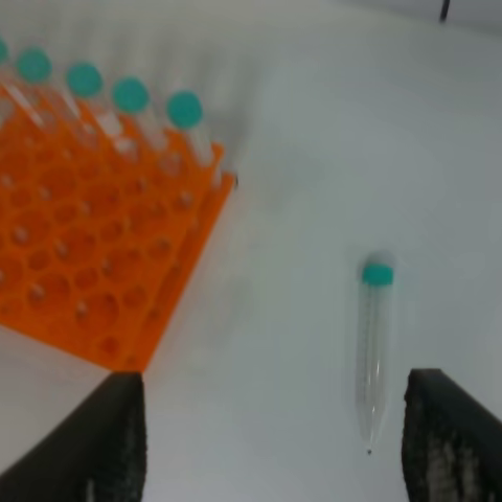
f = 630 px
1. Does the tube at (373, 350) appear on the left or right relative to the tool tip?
Right
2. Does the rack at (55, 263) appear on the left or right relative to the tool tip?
Left
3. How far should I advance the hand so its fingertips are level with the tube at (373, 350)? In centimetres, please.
25.6 centimetres
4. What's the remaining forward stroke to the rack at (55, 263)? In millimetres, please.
277 millimetres
